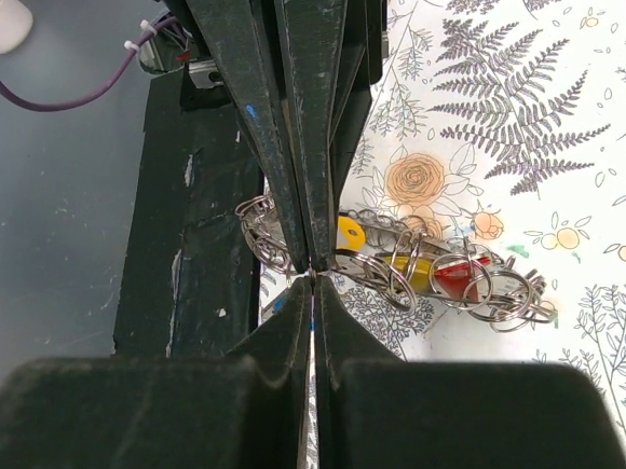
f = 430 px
1. Tell me how far into the scene the spot at pixel (175, 247) sits, measured from the camera. (in cm) Say it as you would aloud.
thirty-four centimetres
2. is the spot at pixel (154, 308) nearer to camera compared to the spot at pixel (608, 55)
(yes/no)
no
3. Need depth of the spot at pixel (309, 9) from the camera. (in cm) Say it as you would aloud.
eleven centimetres
4. Is it the case that the spot at pixel (452, 151) lies farther from the camera than the spot at pixel (275, 180)? (yes/no)
yes
